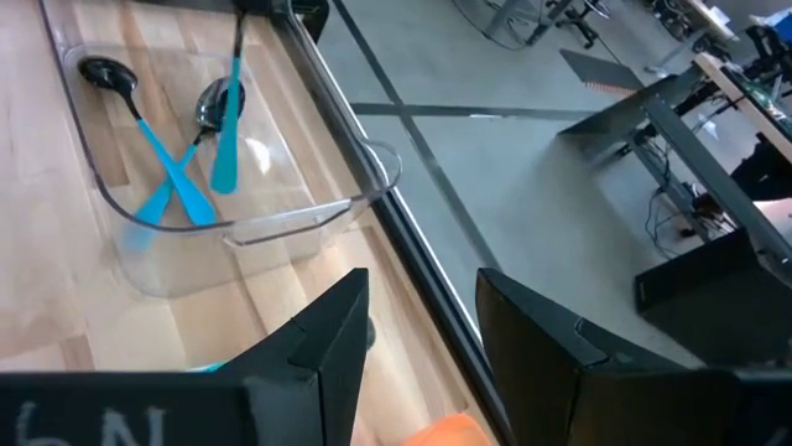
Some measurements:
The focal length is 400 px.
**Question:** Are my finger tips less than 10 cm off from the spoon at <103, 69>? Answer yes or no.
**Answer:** No.

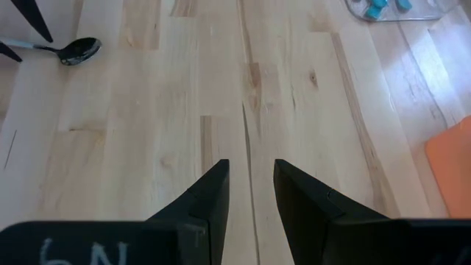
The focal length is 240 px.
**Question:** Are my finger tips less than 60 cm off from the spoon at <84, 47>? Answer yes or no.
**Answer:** Yes.

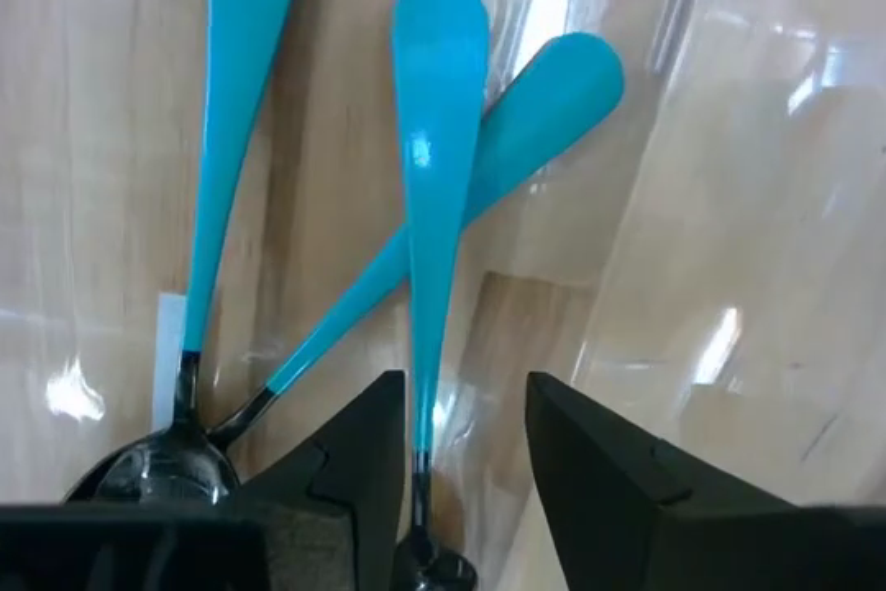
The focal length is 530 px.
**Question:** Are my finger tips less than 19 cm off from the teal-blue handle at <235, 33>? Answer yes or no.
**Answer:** Yes.

